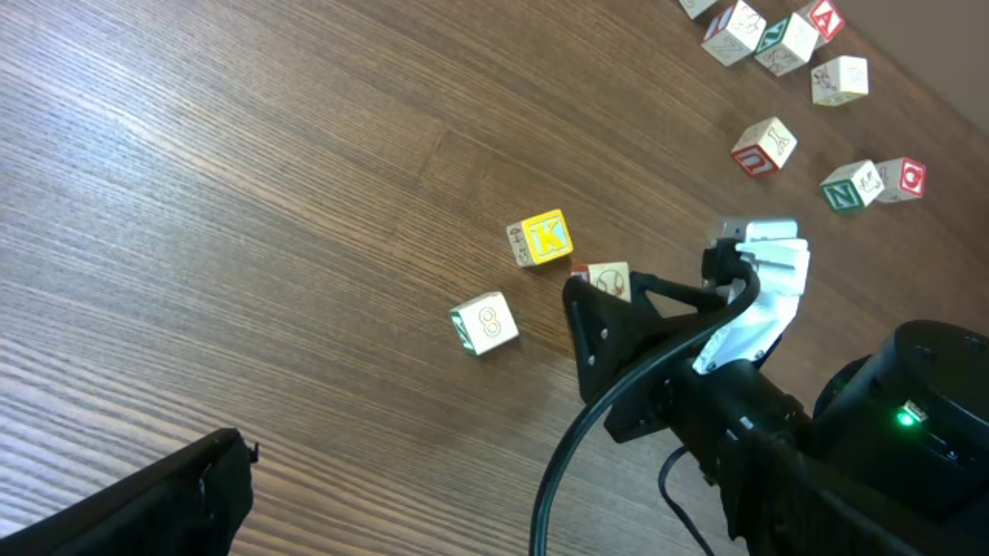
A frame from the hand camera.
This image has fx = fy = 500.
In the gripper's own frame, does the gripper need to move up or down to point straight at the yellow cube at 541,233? down
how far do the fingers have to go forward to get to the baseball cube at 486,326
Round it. approximately 19 centimeters
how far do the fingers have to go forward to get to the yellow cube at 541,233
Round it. approximately 23 centimeters
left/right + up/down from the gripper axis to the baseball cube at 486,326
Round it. left by 1 centimeter, down by 9 centimeters
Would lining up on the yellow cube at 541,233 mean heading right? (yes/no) yes
